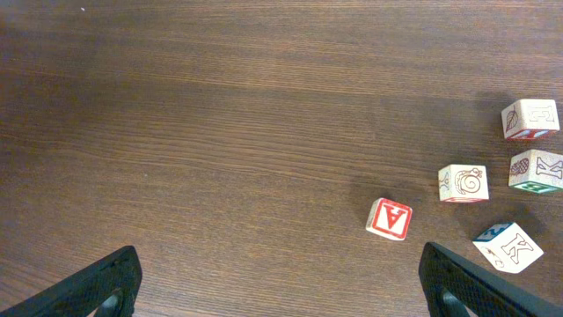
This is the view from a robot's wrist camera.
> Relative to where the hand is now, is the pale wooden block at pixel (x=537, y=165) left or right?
right
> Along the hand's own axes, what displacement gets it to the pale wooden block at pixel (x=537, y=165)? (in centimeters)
right 23.1 cm, down 4.5 cm and forward 15.7 cm
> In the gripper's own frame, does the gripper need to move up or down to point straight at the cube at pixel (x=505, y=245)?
down
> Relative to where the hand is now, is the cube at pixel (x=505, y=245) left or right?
right
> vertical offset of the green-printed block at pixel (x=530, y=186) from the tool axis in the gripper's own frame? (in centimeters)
down 6.7 cm
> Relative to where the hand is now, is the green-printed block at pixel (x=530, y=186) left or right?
right
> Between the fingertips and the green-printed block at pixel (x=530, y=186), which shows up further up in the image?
the green-printed block at pixel (x=530, y=186)
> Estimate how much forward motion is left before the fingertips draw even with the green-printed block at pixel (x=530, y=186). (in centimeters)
approx. 15.7 cm
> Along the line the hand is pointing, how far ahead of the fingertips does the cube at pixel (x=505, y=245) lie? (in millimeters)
approx. 114 mm
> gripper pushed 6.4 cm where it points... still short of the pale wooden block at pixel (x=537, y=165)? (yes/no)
yes
